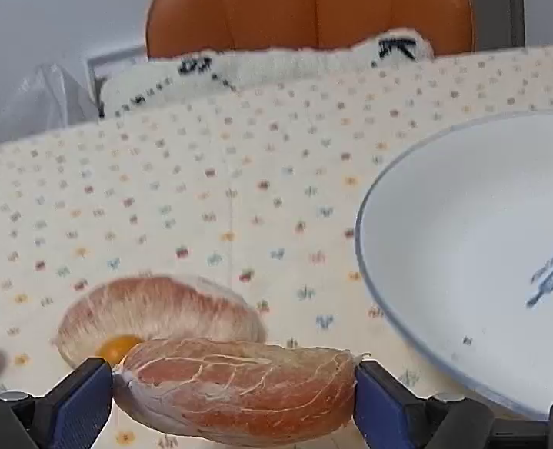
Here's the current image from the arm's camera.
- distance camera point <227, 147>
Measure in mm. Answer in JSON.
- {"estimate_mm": 399}
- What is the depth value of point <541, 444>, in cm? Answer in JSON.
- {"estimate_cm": 8.3}
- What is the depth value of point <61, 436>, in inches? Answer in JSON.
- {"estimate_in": 3.8}
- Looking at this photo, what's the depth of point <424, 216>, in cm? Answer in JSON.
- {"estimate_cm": 25.0}
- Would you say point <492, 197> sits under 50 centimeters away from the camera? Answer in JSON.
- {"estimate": true}
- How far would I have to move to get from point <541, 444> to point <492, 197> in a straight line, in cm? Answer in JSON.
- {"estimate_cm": 19.9}
